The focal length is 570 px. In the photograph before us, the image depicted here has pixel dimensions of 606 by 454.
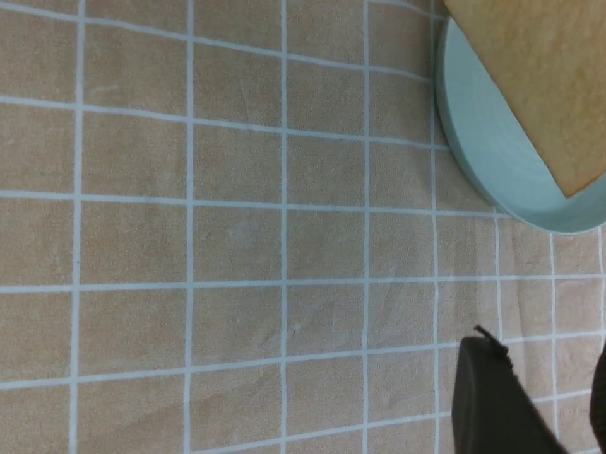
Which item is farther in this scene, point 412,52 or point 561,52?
point 412,52

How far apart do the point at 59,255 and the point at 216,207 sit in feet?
0.238

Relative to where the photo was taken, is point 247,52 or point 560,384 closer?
point 247,52

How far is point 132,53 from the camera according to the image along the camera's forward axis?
0.860 ft

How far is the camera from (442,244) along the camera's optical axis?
0.346 m

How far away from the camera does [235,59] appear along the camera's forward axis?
0.286 meters

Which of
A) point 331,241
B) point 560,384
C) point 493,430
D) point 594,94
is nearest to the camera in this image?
point 493,430

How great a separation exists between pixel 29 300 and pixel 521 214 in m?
0.271

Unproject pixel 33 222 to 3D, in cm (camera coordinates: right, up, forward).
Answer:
(-11.0, 0.2, 24.0)

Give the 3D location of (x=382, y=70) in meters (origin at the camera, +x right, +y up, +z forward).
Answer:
(0.046, 0.090, 0.327)

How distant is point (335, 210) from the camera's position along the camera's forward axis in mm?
310

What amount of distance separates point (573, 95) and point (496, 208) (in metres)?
0.123

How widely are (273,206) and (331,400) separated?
0.108 meters

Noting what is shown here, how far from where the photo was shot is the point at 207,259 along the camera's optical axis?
275mm

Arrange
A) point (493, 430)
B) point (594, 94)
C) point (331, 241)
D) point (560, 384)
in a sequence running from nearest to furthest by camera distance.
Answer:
point (493, 430) < point (594, 94) < point (331, 241) < point (560, 384)

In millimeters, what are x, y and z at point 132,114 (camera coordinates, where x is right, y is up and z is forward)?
(-76, 51, 261)

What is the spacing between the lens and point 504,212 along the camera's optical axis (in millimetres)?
370

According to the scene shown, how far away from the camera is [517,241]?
375mm

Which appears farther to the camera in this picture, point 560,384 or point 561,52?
point 560,384

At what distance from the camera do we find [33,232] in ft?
0.787

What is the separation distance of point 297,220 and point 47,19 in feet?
0.470

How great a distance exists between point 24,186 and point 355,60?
18.1 cm

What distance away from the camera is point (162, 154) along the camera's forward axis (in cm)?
26.6
